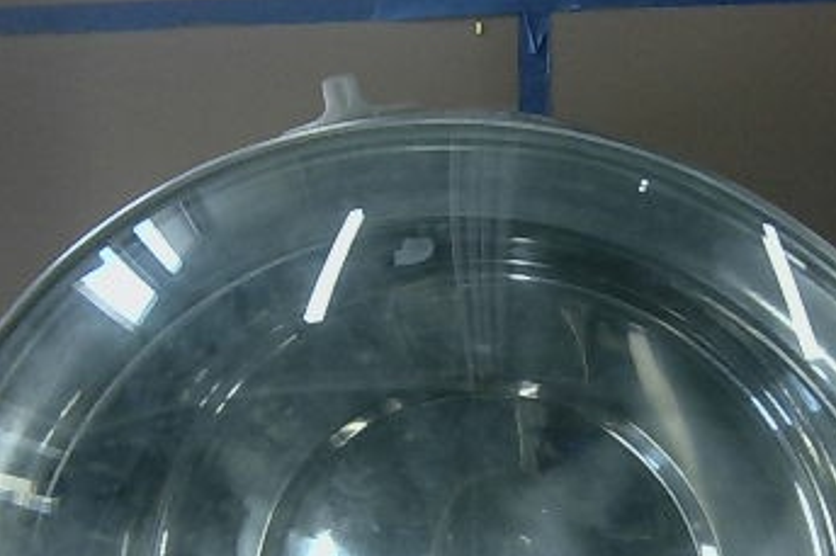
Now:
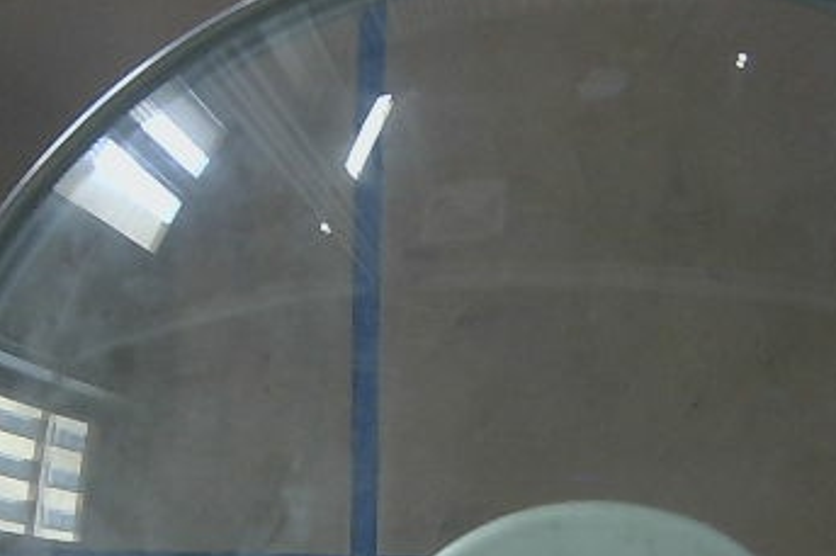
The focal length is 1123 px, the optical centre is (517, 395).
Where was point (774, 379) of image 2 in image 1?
out of view
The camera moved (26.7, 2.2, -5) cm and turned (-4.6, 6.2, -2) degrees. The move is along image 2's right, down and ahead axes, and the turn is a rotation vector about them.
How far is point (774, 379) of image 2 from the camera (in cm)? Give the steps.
In image 1: out of view, so can't triangulate
Depth by eye ≈ 38.6 cm
